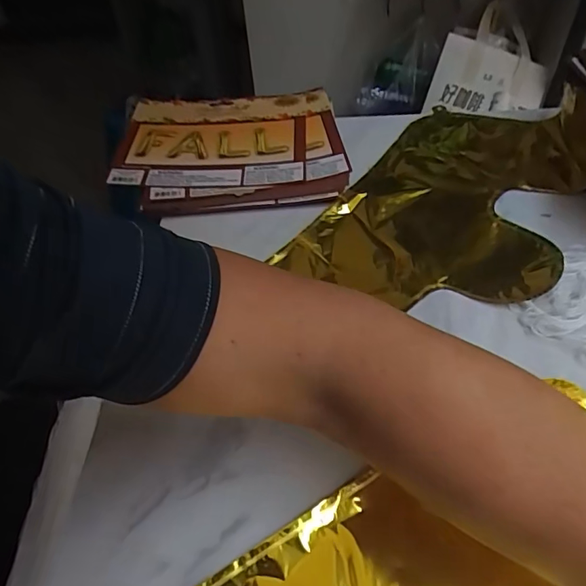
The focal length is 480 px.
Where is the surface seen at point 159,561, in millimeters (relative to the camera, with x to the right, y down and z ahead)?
(-75, 151, 267)

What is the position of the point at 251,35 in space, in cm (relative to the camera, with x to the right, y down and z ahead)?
(-9.2, -57.8, 106.7)

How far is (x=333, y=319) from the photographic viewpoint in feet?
0.68

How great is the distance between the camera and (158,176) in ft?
1.50

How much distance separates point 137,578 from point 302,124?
1.390 feet

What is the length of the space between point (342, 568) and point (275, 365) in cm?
13.7

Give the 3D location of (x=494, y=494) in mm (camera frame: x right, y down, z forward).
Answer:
(78, 78, 183)

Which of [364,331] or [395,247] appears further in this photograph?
[395,247]

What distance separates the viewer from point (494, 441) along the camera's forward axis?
0.594 ft

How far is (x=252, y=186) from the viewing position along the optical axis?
444 mm

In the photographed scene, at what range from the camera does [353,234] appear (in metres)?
0.42

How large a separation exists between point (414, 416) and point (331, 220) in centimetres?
26.1

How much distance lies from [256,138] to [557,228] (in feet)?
0.97

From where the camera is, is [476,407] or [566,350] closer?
[476,407]

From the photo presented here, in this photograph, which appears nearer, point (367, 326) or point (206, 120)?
point (367, 326)

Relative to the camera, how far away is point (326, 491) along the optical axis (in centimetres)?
28.2

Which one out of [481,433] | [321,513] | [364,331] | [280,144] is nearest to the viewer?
[481,433]

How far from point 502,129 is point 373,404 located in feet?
1.42

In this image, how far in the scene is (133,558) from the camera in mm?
269

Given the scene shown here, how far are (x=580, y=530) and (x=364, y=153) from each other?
0.45 m

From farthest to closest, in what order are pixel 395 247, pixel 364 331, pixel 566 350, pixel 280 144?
pixel 280 144, pixel 395 247, pixel 566 350, pixel 364 331

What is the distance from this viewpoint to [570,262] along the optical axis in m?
0.38

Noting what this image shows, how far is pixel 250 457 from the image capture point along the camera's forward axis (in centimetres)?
29.8
